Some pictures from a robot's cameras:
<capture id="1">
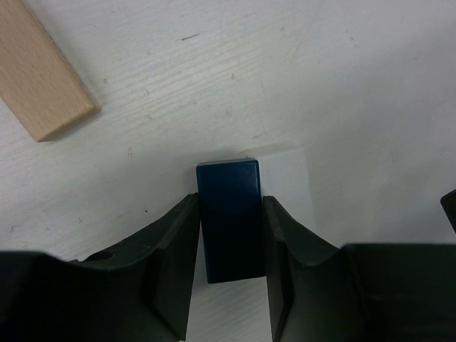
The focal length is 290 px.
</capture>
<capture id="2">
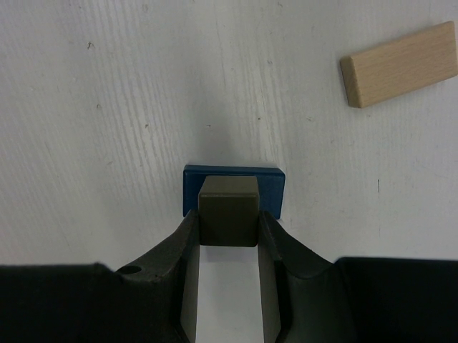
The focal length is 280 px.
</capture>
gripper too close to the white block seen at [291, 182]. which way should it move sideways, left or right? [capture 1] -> Left
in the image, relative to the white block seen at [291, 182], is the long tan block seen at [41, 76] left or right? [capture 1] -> Left
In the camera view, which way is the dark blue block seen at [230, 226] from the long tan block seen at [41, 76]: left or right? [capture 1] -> Right
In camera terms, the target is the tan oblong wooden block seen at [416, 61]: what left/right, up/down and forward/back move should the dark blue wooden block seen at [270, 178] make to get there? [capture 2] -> 3.0in right, 2.5in up, 0.5in back
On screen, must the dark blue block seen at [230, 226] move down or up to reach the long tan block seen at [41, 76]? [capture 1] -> Up
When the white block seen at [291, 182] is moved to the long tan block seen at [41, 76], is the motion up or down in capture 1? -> Up
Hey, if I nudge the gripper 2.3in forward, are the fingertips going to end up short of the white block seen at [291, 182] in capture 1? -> No
